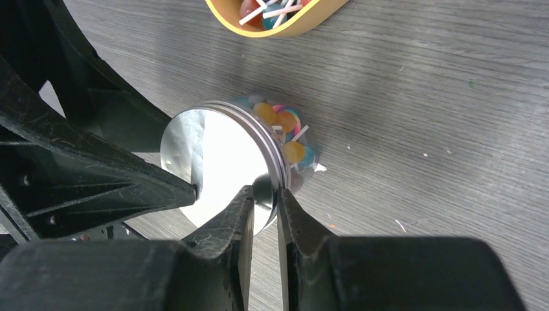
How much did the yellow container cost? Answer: Can't tell from the photo.
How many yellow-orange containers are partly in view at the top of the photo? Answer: There is one yellow-orange container at the top.
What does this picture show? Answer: Black gripper fingers are at a clear jar with a round whitish lid, lying on its side with colorful items inside, on a grey wood-grain surface near a yellow container of similar items.
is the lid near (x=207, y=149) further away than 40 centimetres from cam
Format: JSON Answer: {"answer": false}
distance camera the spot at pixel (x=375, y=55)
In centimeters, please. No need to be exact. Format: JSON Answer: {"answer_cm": 16}
